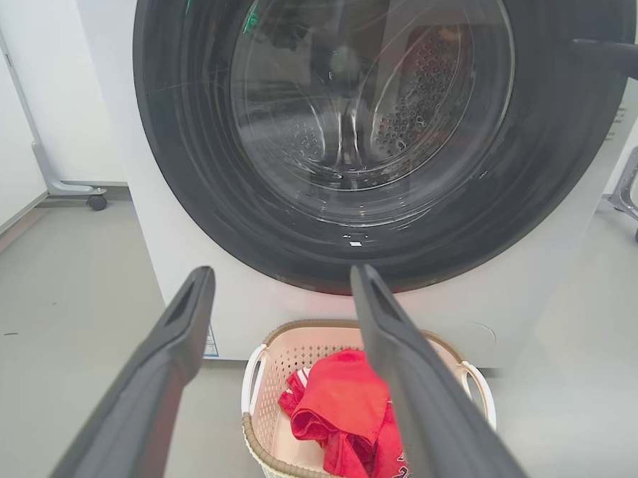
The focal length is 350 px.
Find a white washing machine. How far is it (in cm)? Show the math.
Location: (364, 111)
Edge pixels: (128, 165), (614, 165)
Span in the image = 614 - 128 = 486 px
True span ≈ 55.5 cm
Distance from the camera = focal length × true span / span in the image = 350 × 55.5 / 486 = 40.0 cm
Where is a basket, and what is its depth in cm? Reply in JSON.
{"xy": [303, 341], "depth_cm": 53.1}
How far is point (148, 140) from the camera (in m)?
0.38
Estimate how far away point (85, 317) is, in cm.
74.7
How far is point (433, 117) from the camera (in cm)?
40.4
